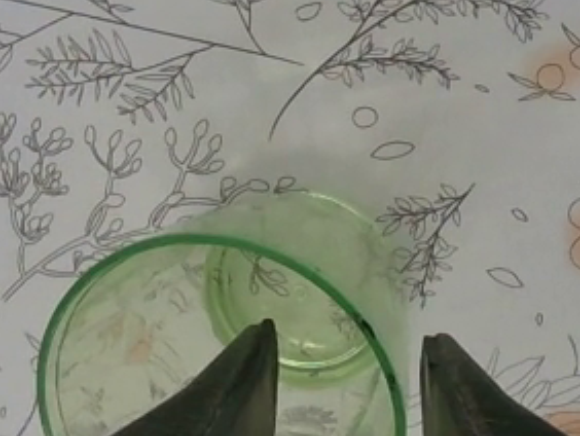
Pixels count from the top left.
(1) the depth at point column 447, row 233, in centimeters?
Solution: about 21.4 cm
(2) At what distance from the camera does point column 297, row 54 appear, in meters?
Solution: about 0.212 m
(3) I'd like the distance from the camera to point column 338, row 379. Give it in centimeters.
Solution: about 22.9 cm
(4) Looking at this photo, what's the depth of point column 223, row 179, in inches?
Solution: about 8.9 in
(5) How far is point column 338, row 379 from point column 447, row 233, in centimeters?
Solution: about 5.3 cm
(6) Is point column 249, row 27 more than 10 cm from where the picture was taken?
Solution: yes
